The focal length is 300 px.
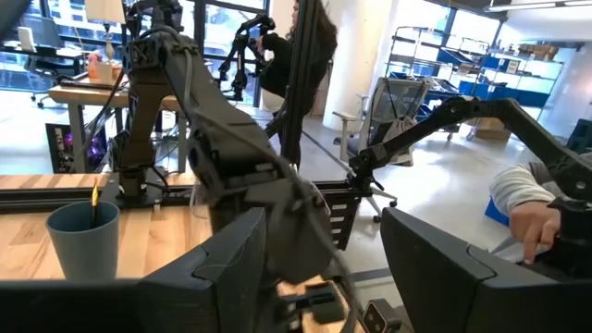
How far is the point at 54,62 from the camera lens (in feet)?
11.141

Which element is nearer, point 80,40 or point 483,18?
point 80,40

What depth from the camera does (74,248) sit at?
39.2 centimetres

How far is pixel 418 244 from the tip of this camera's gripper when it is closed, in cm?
3.7

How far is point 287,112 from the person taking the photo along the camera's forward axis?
0.714 m

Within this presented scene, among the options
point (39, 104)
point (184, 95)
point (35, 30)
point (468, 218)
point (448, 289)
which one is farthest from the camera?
point (39, 104)

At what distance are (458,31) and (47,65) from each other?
5810mm

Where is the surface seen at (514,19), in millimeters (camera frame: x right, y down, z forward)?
(3561, -2456, 4868)

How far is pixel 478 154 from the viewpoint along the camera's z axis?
4.709m

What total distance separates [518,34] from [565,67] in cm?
88.2

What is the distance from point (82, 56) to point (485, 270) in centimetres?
449.0

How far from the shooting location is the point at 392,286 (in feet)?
5.731

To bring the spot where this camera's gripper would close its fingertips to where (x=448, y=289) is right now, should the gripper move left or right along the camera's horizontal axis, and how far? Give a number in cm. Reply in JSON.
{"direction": "right", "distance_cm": 2.4}

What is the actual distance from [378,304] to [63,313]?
46.6 cm

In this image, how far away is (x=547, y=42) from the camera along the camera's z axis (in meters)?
4.722

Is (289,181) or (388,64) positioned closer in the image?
(289,181)

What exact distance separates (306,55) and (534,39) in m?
5.837

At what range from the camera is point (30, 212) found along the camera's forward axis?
0.604 m

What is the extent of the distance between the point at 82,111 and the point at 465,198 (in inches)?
131.15

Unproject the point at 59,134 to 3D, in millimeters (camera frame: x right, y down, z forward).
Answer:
(-1721, -251, 2141)

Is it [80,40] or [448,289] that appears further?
[80,40]

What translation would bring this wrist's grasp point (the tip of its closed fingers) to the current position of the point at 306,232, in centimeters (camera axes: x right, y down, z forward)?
(-0.3, 3.0, 12.1)

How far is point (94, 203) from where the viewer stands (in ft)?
1.462

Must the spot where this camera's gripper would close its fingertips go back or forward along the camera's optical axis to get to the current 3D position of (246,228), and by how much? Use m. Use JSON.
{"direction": "back", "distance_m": 0.025}

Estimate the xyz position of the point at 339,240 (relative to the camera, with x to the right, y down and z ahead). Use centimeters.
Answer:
(12.4, 21.3, 90.4)

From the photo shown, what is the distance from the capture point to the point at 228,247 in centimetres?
7.3

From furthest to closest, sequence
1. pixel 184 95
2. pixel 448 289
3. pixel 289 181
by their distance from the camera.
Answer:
pixel 184 95 > pixel 289 181 > pixel 448 289
